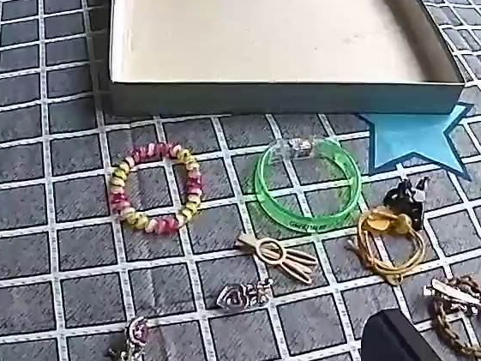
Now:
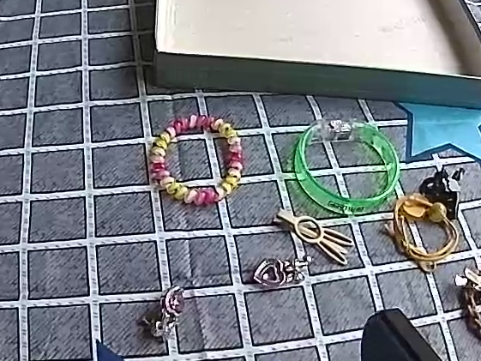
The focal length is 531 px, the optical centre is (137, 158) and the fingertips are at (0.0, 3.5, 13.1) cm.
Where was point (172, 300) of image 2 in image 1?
[136, 330]
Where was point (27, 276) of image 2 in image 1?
out of view
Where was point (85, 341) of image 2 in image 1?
out of view
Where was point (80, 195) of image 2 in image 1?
[43, 230]
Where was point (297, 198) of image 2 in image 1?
[259, 220]
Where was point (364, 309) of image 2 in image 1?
[332, 326]
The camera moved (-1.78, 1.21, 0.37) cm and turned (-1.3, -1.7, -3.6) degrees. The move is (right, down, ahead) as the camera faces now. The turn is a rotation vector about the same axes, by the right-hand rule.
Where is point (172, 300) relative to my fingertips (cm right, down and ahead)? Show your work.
In image 1: (136, 330)
Lens distortion: small
Without the rotation = (136, 330) rotated by (1.3, 1.7, 3.6) degrees = (141, 317)
Disparity in x = 141 - 172 = -31 px
Pixels from centre = 141 - 137 = 4 px
Depth = (focal length * move right - pixels from centre * move ahead) / disparity = (531 * (-1.78) - 4 * 0.37) / (-31) = (-945.18 - 1.48) / (-31) = -946.66 / (-31) = 30.5 cm
Right of the camera ~ 2.1 cm
Down from the camera ~ 8.4 cm
From the fingertips = (right, down, depth) - fingertips = (2.1, 8.4, 30.5) - (0.0, 3.5, 13.1) = (2.1, 4.9, 17.4) cm
Between the fingers? no
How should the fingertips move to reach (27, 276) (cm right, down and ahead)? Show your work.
In image 1: out of view, so can't triangulate
Estimated depth ~ 31.7 cm
Right of the camera ~ -6.7 cm
Down from the camera ~ 7.3 cm
From the fingertips = (right, down, depth) - fingertips = (-6.7, 7.3, 31.7) - (0.0, 3.5, 13.1) = (-6.7, 3.8, 18.6) cm
Between the fingers? no
